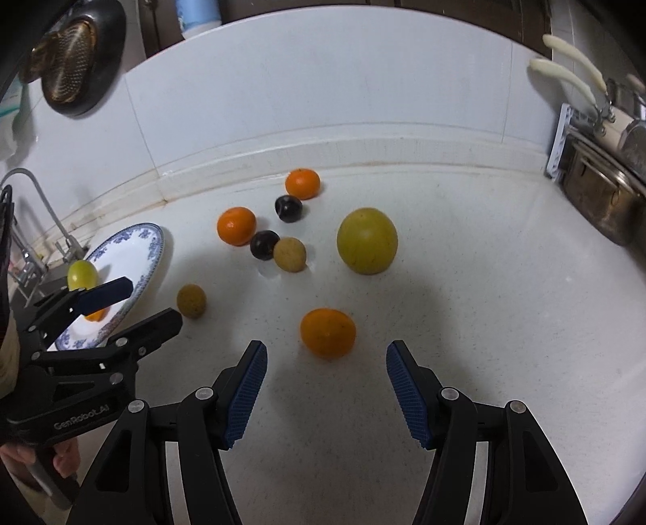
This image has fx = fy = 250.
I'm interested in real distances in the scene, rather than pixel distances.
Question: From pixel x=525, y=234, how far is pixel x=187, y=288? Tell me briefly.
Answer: Around 35.0 cm, point to point.

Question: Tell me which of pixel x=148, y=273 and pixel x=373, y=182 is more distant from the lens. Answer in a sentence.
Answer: That's pixel x=373, y=182.

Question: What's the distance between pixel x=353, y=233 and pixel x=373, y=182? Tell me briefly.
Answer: Straight line: 16.0 cm.

